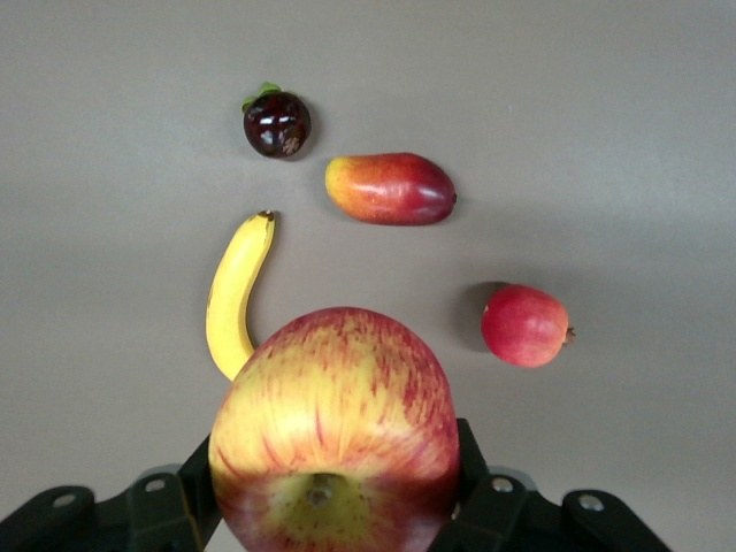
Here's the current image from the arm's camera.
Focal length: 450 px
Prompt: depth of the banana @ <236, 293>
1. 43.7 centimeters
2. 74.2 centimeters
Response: 1.

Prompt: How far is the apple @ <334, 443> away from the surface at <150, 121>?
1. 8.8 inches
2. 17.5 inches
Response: 2.

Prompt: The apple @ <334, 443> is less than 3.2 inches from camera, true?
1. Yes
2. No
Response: 2.

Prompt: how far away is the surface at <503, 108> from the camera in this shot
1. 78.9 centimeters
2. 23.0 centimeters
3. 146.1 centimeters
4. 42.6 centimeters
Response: 4.

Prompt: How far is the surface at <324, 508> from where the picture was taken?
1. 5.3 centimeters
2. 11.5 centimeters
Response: 2.

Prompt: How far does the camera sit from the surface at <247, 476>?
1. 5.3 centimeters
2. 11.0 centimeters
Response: 2.

